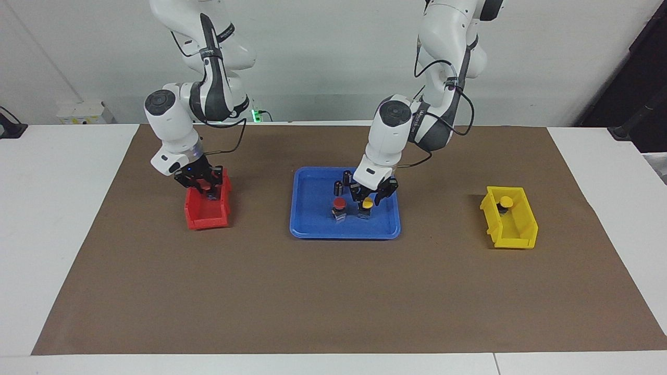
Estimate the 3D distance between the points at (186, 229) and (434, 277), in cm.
74.6
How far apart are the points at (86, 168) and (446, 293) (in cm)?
123.4
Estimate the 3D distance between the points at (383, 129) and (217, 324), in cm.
64.0
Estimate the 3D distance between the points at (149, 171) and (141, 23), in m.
0.871
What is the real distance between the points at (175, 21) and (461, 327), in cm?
103.2
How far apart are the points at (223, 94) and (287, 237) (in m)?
0.440
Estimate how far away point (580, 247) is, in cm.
96.6
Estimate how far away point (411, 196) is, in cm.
106.1
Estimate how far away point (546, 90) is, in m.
1.928
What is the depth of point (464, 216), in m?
1.013
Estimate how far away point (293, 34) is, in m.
1.587
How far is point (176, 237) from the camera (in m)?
0.958
